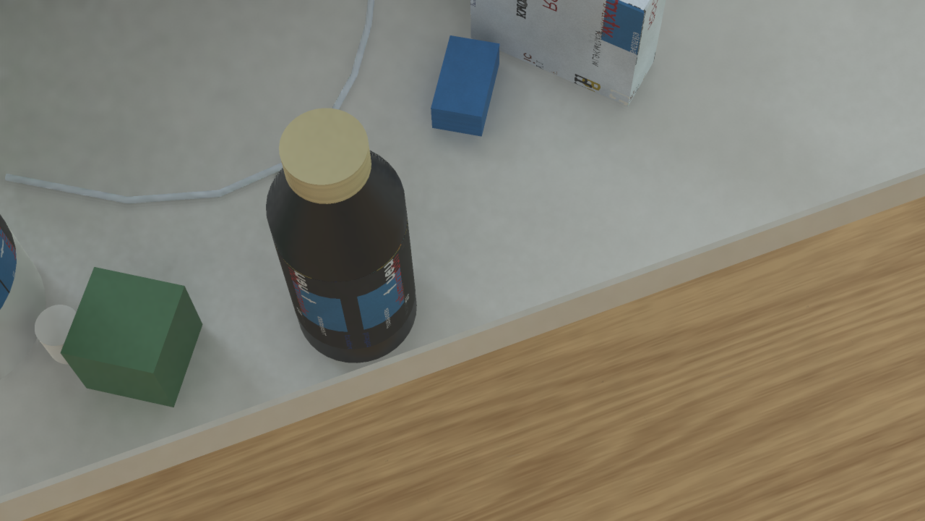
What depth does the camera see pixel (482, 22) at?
61.0 cm.
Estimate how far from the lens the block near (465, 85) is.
59.5 cm.
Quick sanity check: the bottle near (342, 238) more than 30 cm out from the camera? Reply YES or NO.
YES.
